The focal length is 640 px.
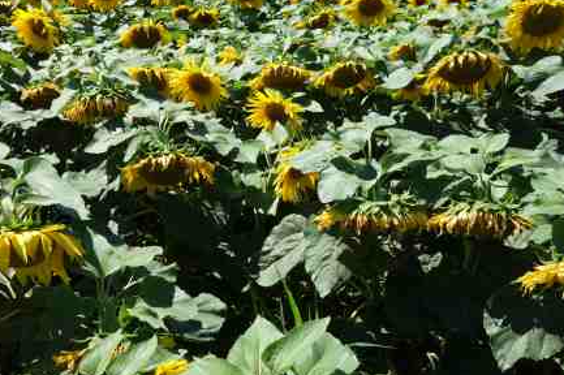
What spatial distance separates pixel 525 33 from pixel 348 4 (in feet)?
4.61

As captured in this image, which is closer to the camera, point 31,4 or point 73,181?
point 73,181

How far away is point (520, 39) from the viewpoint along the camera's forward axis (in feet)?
9.24

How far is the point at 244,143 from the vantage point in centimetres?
217

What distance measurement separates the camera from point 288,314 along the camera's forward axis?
200 cm

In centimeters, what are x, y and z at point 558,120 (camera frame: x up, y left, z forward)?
(30, -123, 286)

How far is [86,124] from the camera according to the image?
7.76 ft

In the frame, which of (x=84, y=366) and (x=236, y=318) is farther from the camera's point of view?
(x=236, y=318)

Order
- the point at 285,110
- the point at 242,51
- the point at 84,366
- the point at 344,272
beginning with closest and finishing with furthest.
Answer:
the point at 84,366 < the point at 344,272 < the point at 285,110 < the point at 242,51

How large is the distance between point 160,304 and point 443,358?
3.01 feet

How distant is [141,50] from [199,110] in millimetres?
757

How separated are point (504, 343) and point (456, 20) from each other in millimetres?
1803

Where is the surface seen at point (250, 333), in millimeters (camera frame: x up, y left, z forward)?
(-227, 48, 979)

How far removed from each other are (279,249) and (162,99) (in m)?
0.88

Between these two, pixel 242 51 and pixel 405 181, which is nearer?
pixel 405 181

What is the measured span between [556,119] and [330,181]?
1725 millimetres

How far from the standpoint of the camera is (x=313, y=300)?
79.8 inches

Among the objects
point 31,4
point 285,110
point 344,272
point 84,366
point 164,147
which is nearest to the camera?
point 84,366

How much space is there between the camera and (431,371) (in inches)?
72.1

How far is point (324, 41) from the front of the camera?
2.97 meters

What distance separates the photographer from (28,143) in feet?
8.64

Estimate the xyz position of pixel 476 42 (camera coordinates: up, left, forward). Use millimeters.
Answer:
(616, -824, 2725)

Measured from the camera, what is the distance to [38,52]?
3.68 meters
